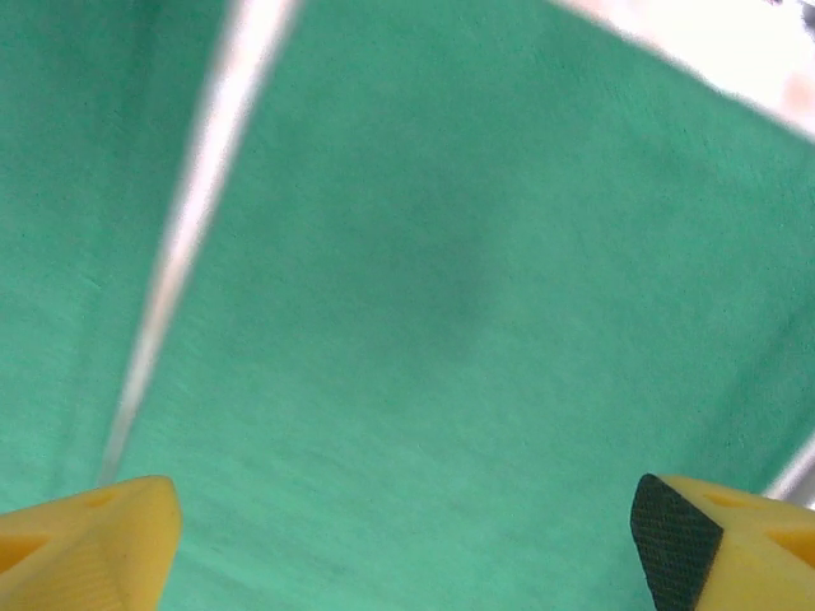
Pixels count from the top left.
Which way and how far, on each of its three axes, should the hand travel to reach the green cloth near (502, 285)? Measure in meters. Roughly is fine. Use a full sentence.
The end effector reaches the green cloth with its fingertips after moving 0.03 m right, 0.01 m up and 0.09 m forward.
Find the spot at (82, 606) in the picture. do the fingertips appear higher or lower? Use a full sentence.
The fingertips are higher in the picture.
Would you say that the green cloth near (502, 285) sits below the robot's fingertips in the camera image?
No.
